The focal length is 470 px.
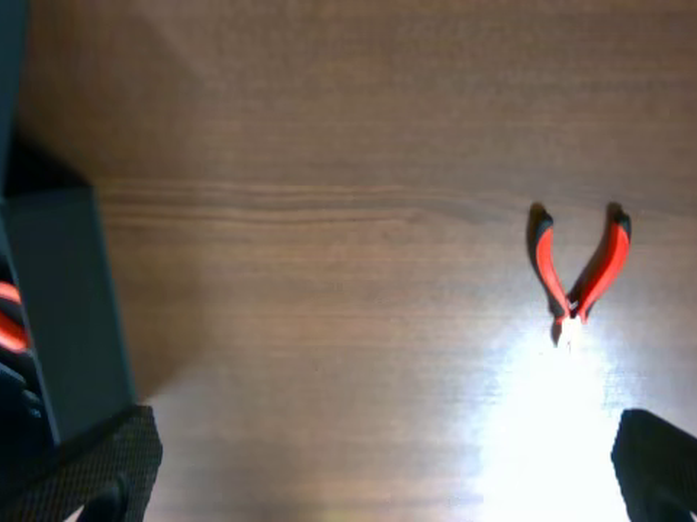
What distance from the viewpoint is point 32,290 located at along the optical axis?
11.42 inches

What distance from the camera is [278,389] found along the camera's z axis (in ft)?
1.256

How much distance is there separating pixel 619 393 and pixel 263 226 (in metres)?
0.308

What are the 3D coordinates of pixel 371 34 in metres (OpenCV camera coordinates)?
(0.015, -0.146, 0.301)

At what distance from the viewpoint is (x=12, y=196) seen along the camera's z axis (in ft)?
0.907

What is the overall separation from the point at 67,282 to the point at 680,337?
442 millimetres

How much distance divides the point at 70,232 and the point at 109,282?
5.4 centimetres

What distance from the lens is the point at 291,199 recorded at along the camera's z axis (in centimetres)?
33.7

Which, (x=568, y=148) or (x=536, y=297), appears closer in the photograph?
(x=568, y=148)

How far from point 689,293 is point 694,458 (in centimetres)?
33.4

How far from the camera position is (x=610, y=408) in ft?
1.199

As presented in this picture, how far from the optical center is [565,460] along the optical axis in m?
0.383

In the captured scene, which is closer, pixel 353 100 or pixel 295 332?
pixel 353 100

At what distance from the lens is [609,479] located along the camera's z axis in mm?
386

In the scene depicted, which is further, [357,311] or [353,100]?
[357,311]

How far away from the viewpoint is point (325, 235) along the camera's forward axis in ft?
1.122

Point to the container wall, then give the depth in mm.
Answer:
[54,312], 307 mm

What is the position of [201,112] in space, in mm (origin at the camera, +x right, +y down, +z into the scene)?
(-98, -100, 324)
